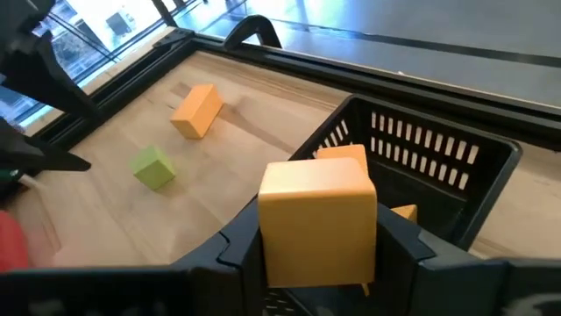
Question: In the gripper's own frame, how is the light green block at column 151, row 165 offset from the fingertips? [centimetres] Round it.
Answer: left: 15 centimetres; down: 5 centimetres; forward: 17 centimetres

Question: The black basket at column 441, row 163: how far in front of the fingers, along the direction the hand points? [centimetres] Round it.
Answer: about 9 centimetres

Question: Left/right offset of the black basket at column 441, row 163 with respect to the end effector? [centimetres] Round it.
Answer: right: 10 centimetres

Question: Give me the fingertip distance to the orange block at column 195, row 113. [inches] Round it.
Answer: about 10 inches

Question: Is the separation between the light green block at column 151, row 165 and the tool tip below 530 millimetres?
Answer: yes

